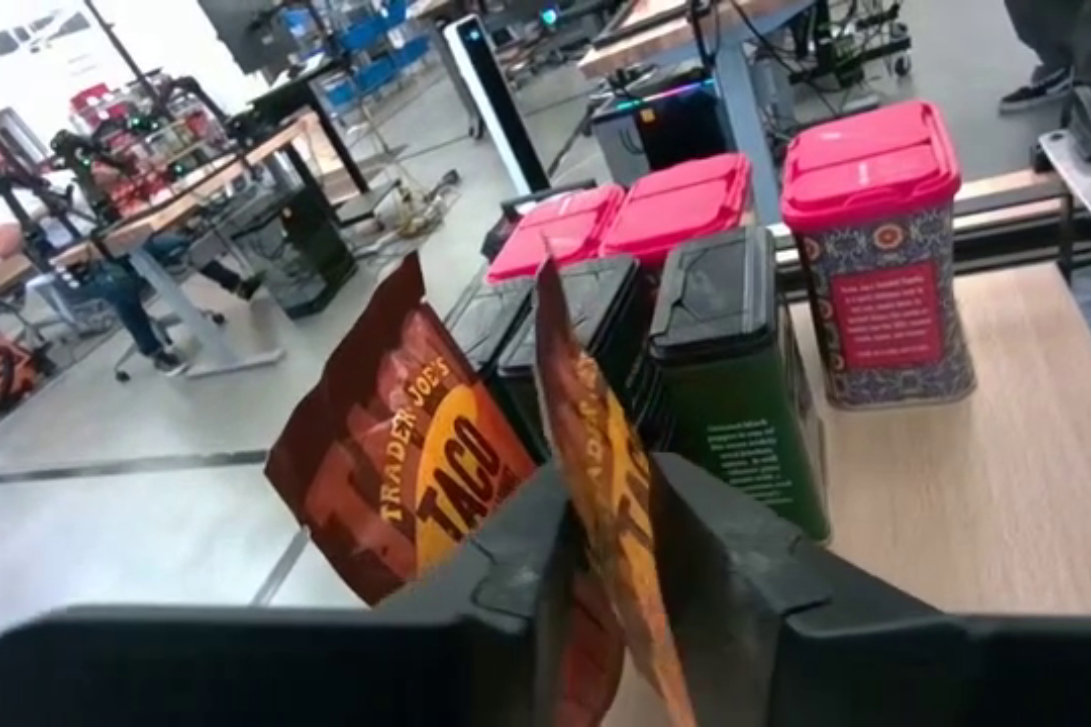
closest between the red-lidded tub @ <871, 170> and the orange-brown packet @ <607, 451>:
the orange-brown packet
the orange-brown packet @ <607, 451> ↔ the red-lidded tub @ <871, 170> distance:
5.6 in
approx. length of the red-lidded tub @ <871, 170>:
3.9 in
